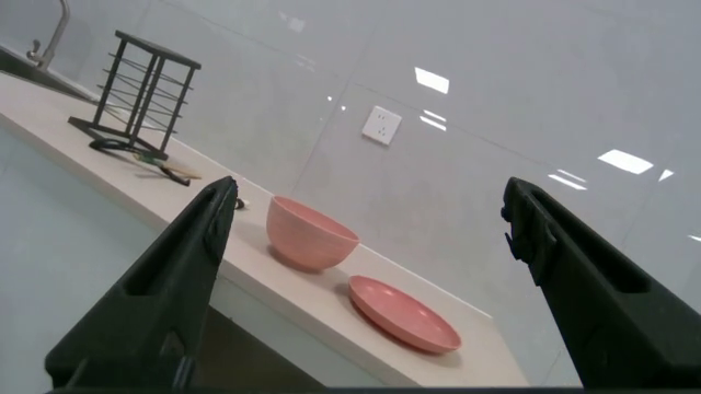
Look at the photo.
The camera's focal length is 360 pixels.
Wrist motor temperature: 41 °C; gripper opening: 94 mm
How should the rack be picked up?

Grip one of its sturdy frame bars rather than the thin wires, and lift it slowly and upright.

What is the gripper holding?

The gripper isn't holding anything; its jaws are open and empty.

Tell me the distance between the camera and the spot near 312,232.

46.7 centimetres from the camera.

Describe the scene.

A tilted view shows a pale countertop against a glossy, light tiled wall with a power outlet. On the counter are a pink bowl, a pink plate and a dark wire rack, with a faucet at the far left. Two black gripper fingers frame the view.

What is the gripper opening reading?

94 mm

